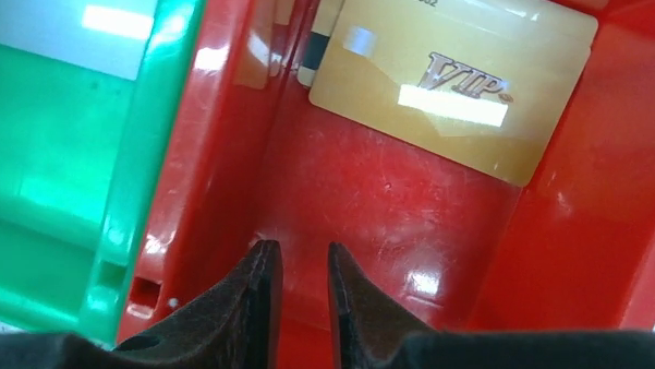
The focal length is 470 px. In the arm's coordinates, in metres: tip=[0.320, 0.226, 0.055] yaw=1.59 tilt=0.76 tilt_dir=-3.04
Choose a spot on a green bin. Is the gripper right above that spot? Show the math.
Green bin: pixel (10, 140)
Where the gripper would land: (314, 230)
Gap right in the picture: about -0.121 m
Gap up in the picture: about 0.036 m
Picture right, in the arm's axes = (cos(yaw), sin(yaw)) = (cos(1.59), sin(1.59)) = (-0.019, 1.000)
Picture up, in the arm's axes = (-sin(yaw), cos(yaw)) = (-1.000, -0.019)
Move = gap right * picture right + gap up * picture up = -0.121 * (-0.019, 1.000) + 0.036 * (-1.000, -0.019) = (-0.034, -0.122) m
New position = tip + move = (0.320, 0.226) + (-0.034, -0.122) = (0.286, 0.104) m
Length of the move = sqrt((-0.034)^2 + (-0.122)^2) = 0.127 m
Lined up (within 0.02 m)? 0.127 >= 0.02, so no
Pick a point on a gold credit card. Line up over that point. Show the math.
Gold credit card: pixel (457, 56)
Where the gripper would land: (314, 230)
Gap right in the picture: about 0.052 m
Gap up in the picture: about 0.063 m
Picture right, in the arm's axes = (cos(yaw), sin(yaw)) = (cos(1.59), sin(1.59)) = (-0.019, 1.000)
Picture up, in the arm's axes = (-sin(yaw), cos(yaw)) = (-1.000, -0.019)
Move = gap right * picture right + gap up * picture up = 0.052 * (-0.019, 1.000) + 0.063 * (-1.000, -0.019) = (-0.064, 0.051) m
New position = tip + move = (0.320, 0.226) + (-0.064, 0.051) = (0.256, 0.277) m
Length of the move = sqrt((-0.064)^2 + 0.051^2) = 0.082 m
Lined up to begin with (within 0.02 m)? 0.082 >= 0.02, so no
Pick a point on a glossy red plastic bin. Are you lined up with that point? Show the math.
Glossy red plastic bin: pixel (553, 254)
Where the gripper would land: (314, 230)
Gap right in the picture: about 0.077 m
Gap up in the picture: about -0.001 m
Picture right, in the arm's axes = (cos(yaw), sin(yaw)) = (cos(1.59), sin(1.59)) = (-0.019, 1.000)
Picture up, in the arm's axes = (-sin(yaw), cos(yaw)) = (-1.000, -0.019)
Move = gap right * picture right + gap up * picture up = 0.077 * (-0.019, 1.000) + (-0.001) * (-1.000, -0.019) = (0.000, 0.077) m
New position = tip + move = (0.320, 0.226) + (0.000, 0.077) = (0.320, 0.303) m
Length of the move = sqrt(0.000^2 + 0.077^2) = 0.077 m
Lined up (within 0.02 m)? 0.077 >= 0.02, so no
